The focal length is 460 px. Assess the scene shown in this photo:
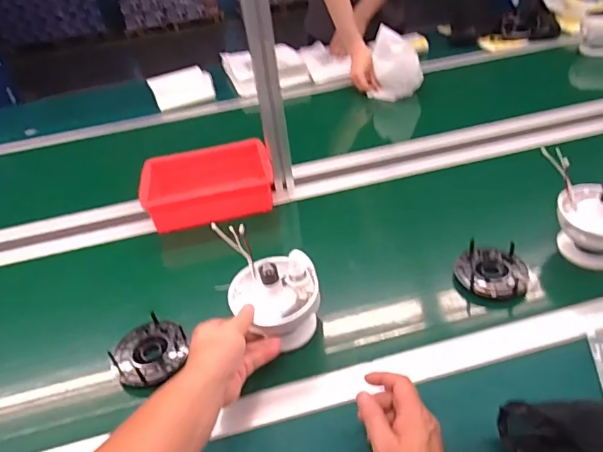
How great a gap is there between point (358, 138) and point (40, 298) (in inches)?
39.56

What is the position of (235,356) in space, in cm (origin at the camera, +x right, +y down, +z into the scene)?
(-7.2, 14.2, 49.7)

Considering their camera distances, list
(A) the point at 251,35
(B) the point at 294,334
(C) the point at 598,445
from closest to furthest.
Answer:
1. (C) the point at 598,445
2. (B) the point at 294,334
3. (A) the point at 251,35

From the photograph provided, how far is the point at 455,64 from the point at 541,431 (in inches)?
48.07

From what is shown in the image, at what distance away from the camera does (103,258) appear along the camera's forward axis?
92.7cm

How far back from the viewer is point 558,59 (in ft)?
4.441

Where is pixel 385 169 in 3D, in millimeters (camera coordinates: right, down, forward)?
(180, -121, 976)

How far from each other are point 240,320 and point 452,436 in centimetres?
28.5

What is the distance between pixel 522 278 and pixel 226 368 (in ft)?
1.425

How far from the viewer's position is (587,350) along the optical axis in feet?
1.841

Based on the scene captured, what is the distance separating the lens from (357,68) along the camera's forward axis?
1.238m

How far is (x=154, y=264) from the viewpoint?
36.41 inches

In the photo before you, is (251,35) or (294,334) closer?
(294,334)

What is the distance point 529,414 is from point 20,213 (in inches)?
54.58

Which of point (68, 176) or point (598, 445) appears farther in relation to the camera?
point (68, 176)

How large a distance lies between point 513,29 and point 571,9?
0.557 ft

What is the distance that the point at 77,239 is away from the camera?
0.932 meters

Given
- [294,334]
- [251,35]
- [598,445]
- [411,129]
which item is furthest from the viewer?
[411,129]

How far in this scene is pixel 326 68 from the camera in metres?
1.411

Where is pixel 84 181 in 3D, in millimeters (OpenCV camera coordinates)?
(-663, -138, 1397)

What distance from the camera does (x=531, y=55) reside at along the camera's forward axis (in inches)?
53.80

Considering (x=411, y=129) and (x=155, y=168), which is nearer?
(x=155, y=168)

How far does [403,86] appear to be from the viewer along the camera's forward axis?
1203 millimetres
